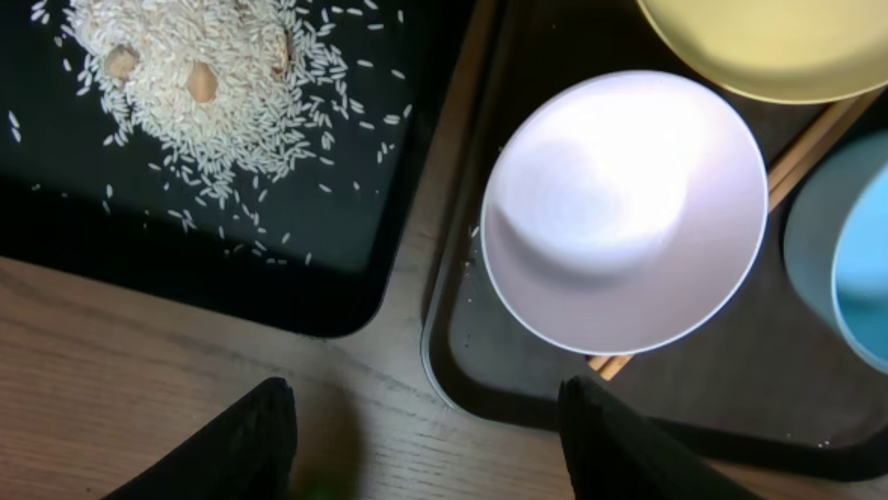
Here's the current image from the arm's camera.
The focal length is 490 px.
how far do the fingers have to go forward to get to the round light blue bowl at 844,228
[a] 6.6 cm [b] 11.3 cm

[b] 11.3 cm

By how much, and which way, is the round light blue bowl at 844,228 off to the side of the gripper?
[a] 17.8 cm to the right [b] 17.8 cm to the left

[a] 17.8 cm to the right

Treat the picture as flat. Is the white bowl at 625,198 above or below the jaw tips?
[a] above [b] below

[a] above

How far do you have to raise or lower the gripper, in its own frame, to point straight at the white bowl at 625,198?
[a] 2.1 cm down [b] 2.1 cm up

[a] 2.1 cm down

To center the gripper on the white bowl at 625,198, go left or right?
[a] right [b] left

[a] right

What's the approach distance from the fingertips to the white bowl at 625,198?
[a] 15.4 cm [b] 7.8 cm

[a] 15.4 cm

